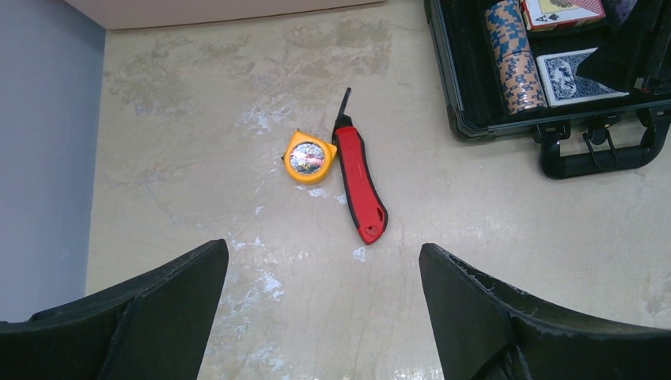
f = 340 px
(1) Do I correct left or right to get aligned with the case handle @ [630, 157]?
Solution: right
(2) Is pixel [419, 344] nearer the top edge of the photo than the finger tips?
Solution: no
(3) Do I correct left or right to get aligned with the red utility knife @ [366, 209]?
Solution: right
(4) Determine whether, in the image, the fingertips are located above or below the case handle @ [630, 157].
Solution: below
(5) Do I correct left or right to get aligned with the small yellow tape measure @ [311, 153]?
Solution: left
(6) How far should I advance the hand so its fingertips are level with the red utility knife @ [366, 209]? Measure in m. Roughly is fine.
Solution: 0.17
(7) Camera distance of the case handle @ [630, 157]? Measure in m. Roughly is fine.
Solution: 0.38
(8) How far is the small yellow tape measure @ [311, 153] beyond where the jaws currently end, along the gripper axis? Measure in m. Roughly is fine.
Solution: 0.22
